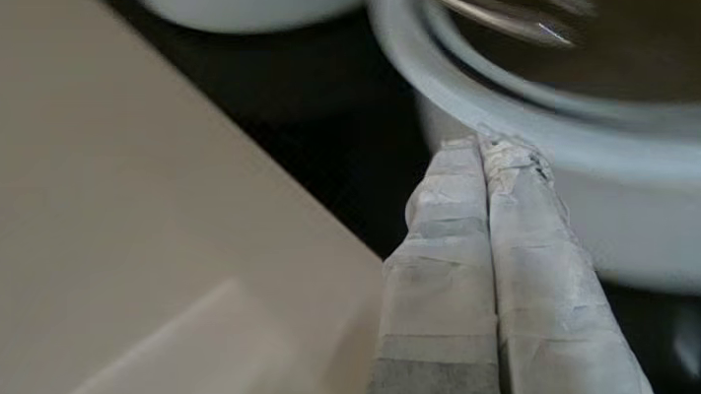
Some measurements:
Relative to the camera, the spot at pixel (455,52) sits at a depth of 0.332 metres.
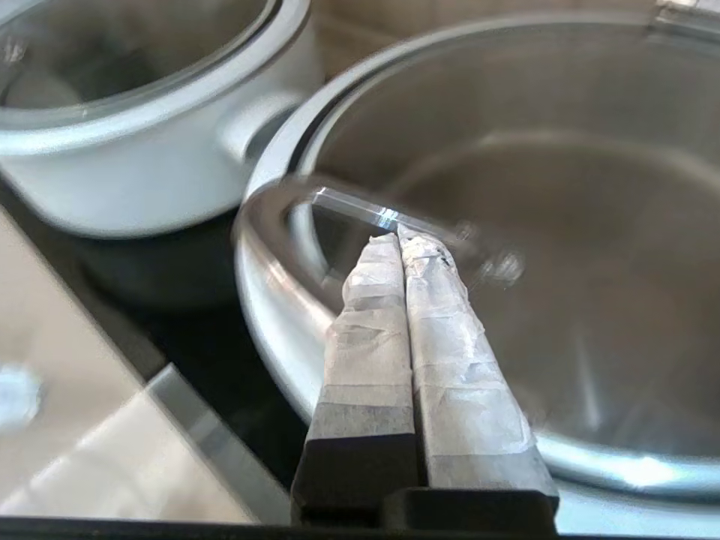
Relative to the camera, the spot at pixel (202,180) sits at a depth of 0.388 metres.
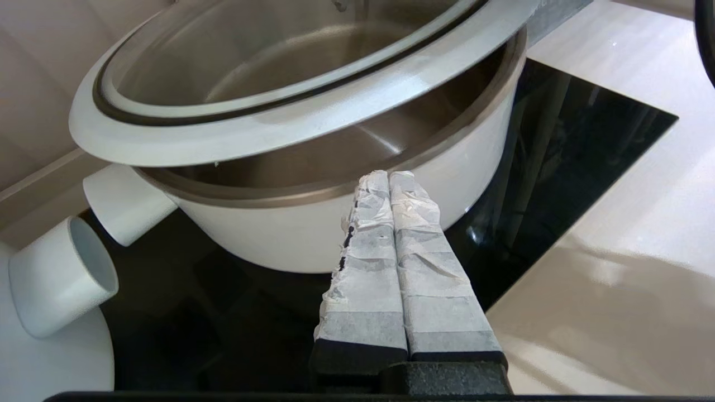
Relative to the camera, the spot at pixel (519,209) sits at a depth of 0.298 metres.
